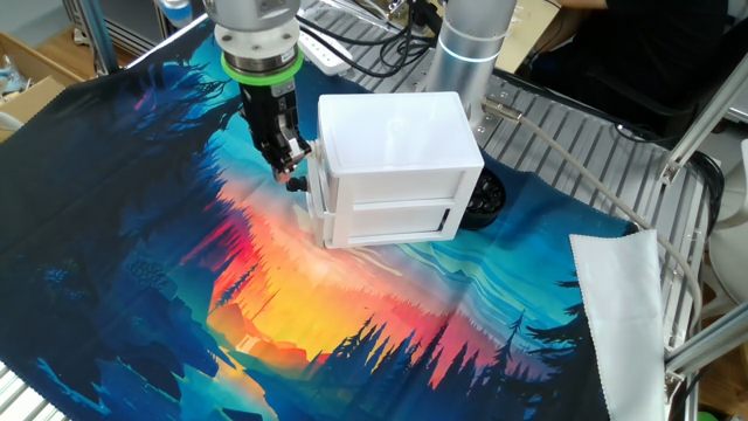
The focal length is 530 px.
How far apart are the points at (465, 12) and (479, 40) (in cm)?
5.9
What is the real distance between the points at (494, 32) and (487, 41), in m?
0.021
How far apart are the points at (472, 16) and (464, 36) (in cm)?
4.2
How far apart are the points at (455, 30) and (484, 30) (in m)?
0.055
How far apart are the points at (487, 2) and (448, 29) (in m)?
0.100
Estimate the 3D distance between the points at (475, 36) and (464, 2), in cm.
6.4
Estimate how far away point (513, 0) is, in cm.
93.3
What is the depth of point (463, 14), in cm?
95.6
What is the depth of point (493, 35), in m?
0.978
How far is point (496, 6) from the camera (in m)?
0.928
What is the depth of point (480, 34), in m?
0.971
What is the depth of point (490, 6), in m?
0.928
